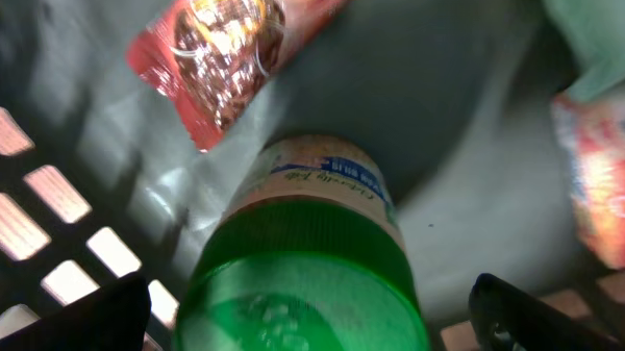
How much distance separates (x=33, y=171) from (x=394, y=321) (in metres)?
0.149

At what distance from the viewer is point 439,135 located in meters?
0.147

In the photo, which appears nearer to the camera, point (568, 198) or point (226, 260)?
point (226, 260)

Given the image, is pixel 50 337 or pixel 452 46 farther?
pixel 452 46

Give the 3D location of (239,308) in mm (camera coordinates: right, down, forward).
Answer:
(-17, 31, 78)

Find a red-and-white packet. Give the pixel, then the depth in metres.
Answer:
(601, 182), 0.127 metres

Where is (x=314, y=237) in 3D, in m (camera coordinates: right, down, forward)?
(0.000, 0.015, 0.080)

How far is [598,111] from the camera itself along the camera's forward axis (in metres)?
0.118

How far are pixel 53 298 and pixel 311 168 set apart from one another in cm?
11.0

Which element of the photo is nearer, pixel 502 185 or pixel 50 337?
pixel 50 337

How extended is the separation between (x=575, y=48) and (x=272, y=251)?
0.412 ft

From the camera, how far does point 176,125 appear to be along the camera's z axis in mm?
151

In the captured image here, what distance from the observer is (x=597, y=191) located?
0.129 m

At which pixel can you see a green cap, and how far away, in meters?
(304,291), 0.076 meters

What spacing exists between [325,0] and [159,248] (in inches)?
5.50

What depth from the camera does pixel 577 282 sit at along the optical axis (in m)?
0.156

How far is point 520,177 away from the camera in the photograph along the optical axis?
0.152m

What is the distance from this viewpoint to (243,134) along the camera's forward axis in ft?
0.496

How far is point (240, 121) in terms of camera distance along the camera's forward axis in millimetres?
149

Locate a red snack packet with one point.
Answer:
(226, 47)
